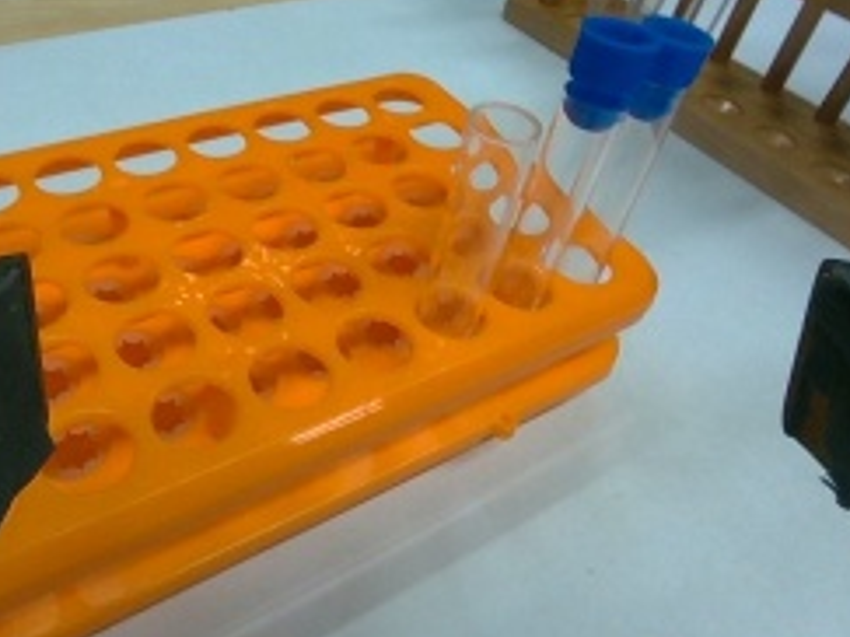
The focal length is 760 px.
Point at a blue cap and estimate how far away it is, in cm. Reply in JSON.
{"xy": [683, 43], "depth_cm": 16.2}
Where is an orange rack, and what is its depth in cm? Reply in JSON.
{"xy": [257, 390], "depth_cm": 17.2}
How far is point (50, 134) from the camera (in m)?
0.31
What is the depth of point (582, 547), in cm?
19.8
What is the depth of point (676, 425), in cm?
23.1
